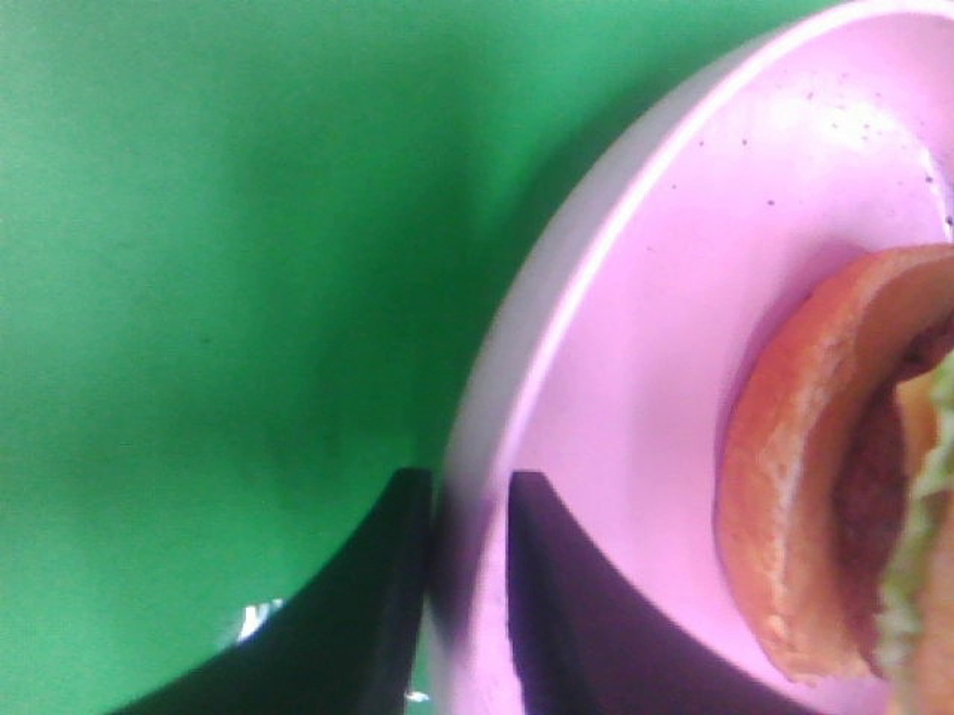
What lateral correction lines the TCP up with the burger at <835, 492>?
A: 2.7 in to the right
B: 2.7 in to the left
A
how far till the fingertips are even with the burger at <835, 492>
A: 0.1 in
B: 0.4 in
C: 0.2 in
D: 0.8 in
D
